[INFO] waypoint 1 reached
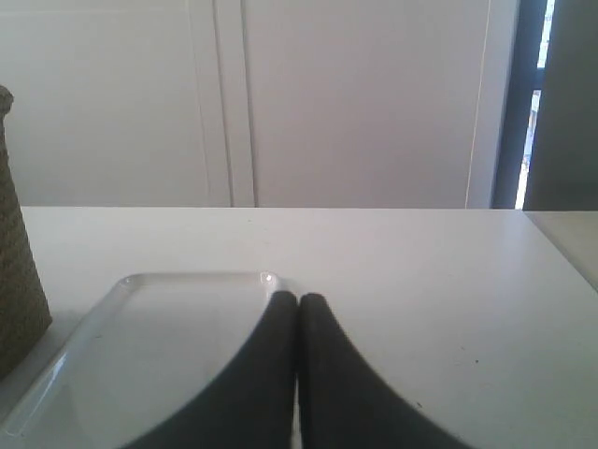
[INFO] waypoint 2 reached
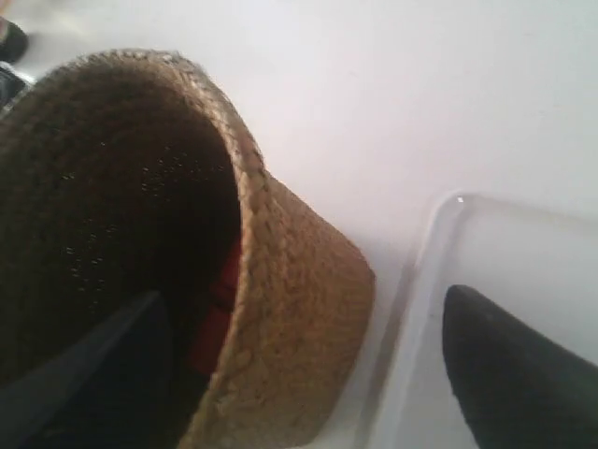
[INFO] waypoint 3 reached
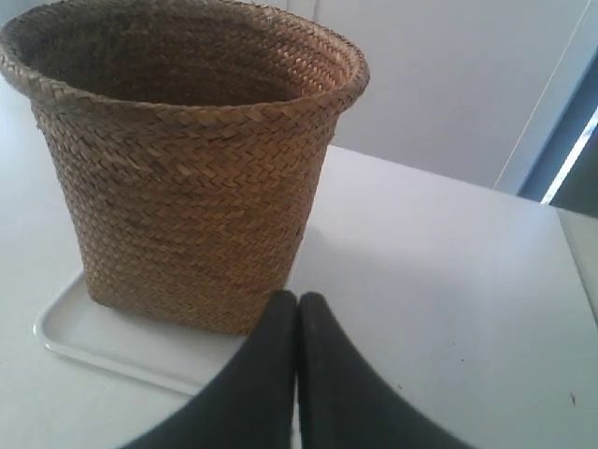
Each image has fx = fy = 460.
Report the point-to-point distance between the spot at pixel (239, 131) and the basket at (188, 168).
about 1.9in
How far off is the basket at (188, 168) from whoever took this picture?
about 11.3in
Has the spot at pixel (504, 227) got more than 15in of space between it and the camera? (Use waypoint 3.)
yes
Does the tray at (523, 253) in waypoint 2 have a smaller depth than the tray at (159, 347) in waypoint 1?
yes
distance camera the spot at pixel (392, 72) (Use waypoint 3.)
about 33.5in
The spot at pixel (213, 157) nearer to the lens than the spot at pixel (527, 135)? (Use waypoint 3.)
yes
